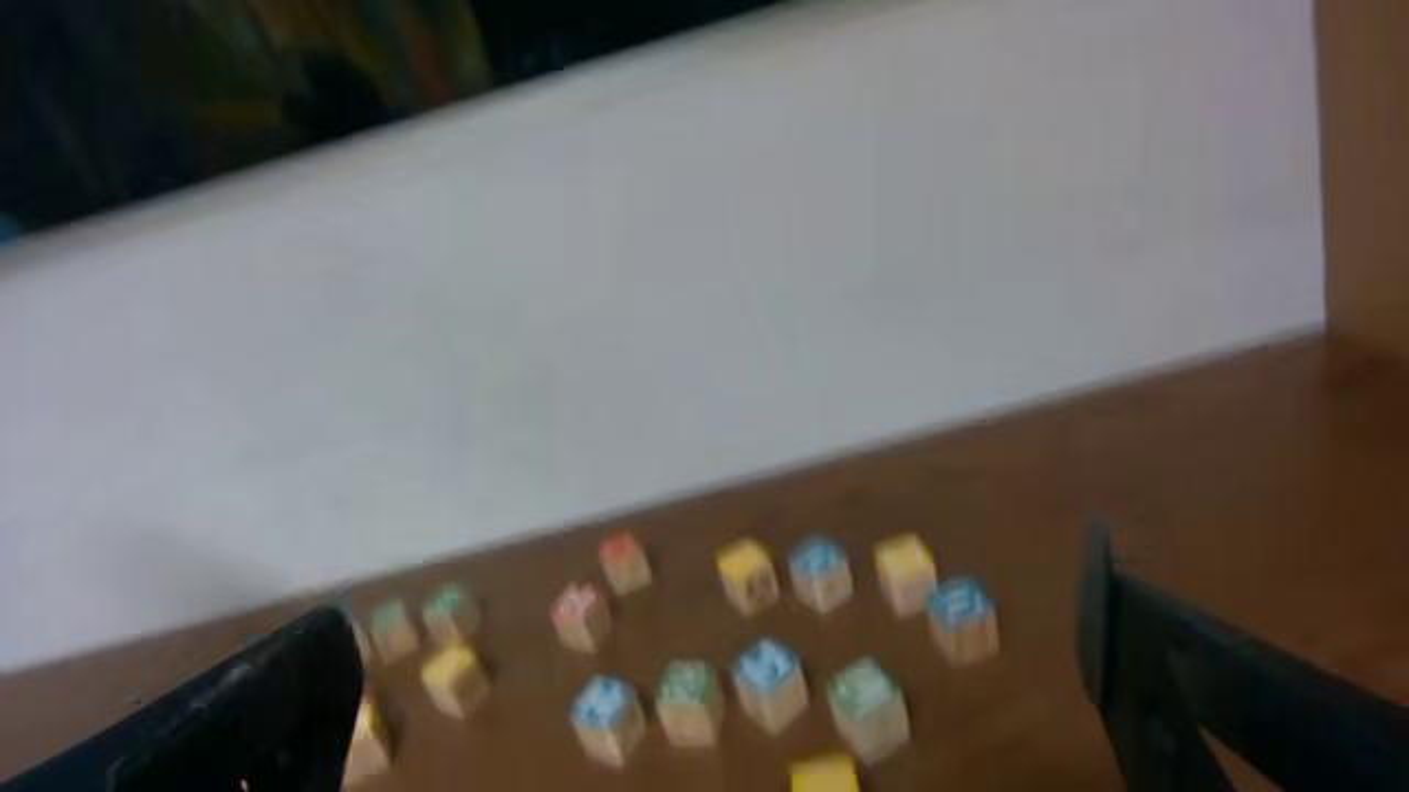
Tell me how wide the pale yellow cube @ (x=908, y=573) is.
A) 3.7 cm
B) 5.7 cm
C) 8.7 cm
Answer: A
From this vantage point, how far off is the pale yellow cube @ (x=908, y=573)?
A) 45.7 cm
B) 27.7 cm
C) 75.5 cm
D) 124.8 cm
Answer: A
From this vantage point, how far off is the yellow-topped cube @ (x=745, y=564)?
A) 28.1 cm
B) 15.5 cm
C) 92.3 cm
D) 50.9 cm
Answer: D
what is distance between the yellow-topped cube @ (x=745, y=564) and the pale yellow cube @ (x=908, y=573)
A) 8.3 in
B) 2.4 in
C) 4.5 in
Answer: C
